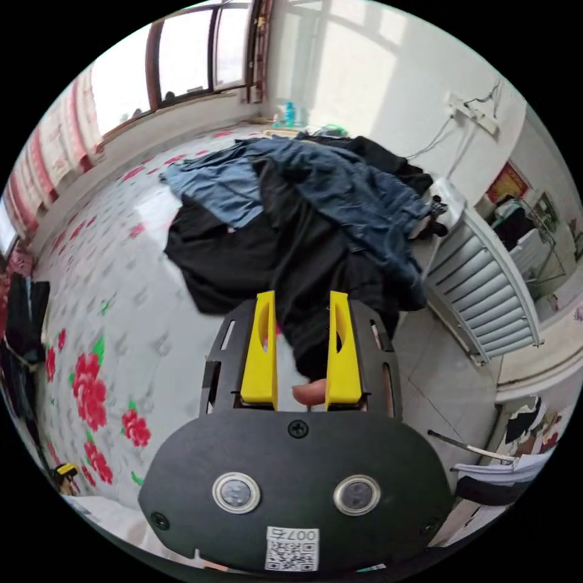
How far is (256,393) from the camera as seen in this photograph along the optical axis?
0.06m

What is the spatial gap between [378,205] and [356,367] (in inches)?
13.03

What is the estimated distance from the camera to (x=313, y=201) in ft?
0.96

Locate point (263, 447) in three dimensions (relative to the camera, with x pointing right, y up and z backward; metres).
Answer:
(-0.009, -0.046, -0.039)

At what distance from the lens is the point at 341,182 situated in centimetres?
28.4

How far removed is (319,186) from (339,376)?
13.33 inches

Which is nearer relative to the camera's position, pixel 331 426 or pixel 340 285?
pixel 331 426

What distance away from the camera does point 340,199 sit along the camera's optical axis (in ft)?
0.94

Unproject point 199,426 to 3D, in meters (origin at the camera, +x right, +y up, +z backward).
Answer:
(-0.032, -0.044, -0.043)

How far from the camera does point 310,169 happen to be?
290 millimetres

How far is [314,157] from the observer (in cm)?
29.3

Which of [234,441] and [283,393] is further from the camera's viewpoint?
[283,393]

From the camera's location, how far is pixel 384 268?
25.0 cm

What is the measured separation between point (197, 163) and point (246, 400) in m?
0.73

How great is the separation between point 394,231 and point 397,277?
0.10 metres

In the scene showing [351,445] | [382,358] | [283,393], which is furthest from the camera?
[283,393]

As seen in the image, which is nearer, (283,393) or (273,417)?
(273,417)

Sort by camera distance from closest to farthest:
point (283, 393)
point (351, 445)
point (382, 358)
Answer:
1. point (351, 445)
2. point (382, 358)
3. point (283, 393)

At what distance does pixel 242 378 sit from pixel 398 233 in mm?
347

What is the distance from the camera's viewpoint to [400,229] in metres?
0.29

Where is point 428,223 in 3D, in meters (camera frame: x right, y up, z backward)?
(0.348, 0.188, -0.329)

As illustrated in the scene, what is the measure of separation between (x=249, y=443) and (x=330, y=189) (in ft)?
1.20

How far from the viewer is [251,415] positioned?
4.7 cm
